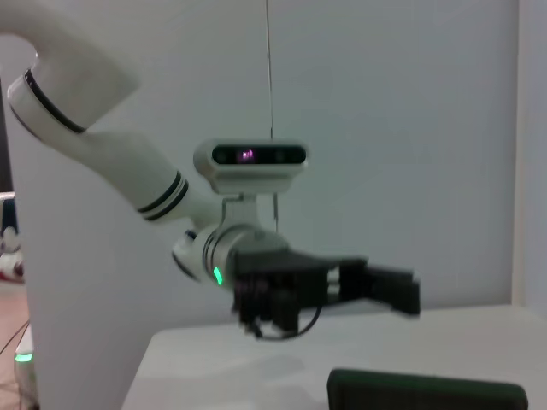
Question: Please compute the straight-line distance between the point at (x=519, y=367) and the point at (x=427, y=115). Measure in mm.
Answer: Approximately 367 millimeters.

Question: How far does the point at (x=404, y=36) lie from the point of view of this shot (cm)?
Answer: Estimated at 75.2 centimeters.

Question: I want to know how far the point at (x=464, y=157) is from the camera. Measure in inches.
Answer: Approximately 31.1 inches.

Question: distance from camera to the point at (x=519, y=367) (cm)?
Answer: Somewhere near 61.7 centimeters.

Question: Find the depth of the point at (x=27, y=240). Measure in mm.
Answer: It's roughly 754 millimeters from the lens.

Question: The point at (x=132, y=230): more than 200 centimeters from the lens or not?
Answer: No.

